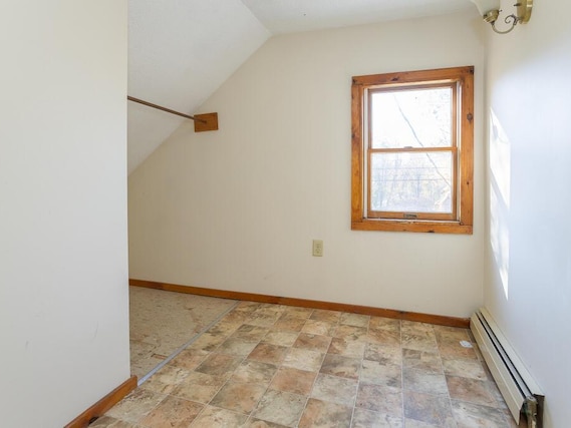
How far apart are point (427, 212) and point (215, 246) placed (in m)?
1.73

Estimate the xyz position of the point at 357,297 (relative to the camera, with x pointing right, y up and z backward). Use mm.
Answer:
(548, -635, -2582)

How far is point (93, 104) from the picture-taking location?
1.34m

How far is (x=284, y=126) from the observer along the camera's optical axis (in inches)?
104

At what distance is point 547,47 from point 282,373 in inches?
72.1

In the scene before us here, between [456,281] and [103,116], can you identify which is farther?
[456,281]

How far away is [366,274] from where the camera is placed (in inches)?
100

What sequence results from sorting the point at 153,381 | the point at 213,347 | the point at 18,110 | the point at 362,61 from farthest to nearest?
1. the point at 362,61
2. the point at 213,347
3. the point at 153,381
4. the point at 18,110

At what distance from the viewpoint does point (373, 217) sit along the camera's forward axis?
2.55 m

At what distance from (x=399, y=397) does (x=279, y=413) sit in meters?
0.57

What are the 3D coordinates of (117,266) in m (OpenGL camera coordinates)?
(-0.76, -0.24, -1.49)

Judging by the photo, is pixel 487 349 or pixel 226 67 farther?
pixel 226 67

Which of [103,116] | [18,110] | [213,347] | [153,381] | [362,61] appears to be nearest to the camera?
[18,110]

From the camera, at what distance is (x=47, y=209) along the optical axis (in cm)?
117

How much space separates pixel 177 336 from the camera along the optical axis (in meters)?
2.19

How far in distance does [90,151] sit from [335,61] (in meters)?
1.88

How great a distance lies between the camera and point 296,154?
2.63 m

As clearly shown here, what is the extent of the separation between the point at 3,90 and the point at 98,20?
53cm

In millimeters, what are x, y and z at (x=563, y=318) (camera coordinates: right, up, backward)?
(939, -353, -1171)

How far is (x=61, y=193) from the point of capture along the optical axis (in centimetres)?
122

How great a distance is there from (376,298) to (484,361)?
0.79m

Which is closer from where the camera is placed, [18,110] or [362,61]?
[18,110]

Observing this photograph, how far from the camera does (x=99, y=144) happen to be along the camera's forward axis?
4.53ft
